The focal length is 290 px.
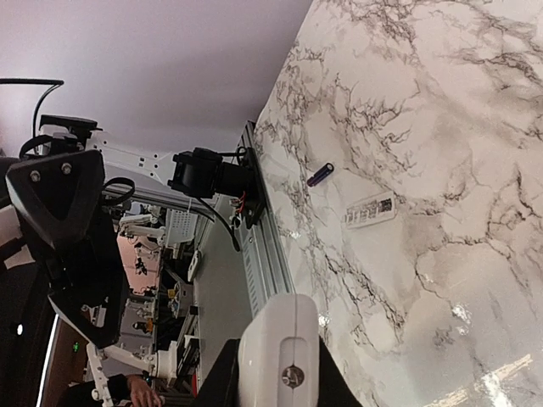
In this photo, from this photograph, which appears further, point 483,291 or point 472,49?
point 472,49

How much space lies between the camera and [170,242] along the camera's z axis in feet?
3.668

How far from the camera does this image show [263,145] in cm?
56.8

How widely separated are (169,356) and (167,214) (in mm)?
609

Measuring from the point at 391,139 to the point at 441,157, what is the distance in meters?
0.061

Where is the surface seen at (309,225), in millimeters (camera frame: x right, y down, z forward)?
(52, 28, 341)

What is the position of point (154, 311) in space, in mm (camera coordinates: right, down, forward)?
(-1203, 1205, 2897)

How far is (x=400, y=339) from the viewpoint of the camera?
0.594 feet

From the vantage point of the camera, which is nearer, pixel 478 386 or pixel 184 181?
pixel 478 386

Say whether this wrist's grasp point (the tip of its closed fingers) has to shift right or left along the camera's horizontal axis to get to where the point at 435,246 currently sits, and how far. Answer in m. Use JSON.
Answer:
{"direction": "right", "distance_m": 0.115}

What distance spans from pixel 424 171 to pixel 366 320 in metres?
0.129

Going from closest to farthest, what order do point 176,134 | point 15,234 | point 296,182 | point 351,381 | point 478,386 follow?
point 478,386, point 15,234, point 351,381, point 296,182, point 176,134

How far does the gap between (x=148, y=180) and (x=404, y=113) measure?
72.1 cm

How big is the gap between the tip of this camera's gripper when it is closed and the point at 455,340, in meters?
0.129

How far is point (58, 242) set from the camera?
11.0 centimetres

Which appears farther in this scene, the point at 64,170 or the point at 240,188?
the point at 240,188

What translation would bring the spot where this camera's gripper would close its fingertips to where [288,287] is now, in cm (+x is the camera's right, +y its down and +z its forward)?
(2.7, 5.6, 26.3)

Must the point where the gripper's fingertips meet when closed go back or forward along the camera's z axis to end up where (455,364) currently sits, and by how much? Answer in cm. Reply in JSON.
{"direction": "forward", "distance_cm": 4.0}

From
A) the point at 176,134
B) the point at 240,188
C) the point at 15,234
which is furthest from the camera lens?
the point at 176,134

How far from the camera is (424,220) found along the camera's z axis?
0.190m

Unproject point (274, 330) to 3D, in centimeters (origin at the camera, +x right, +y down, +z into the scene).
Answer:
(0.2, 3.1, 6.6)

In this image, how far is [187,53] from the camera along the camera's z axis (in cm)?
57.6

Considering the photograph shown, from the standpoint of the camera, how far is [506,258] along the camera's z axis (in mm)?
124

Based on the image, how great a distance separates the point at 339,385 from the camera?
0.064 metres

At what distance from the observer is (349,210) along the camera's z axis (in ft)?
0.881

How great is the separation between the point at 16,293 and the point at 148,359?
14.743 ft
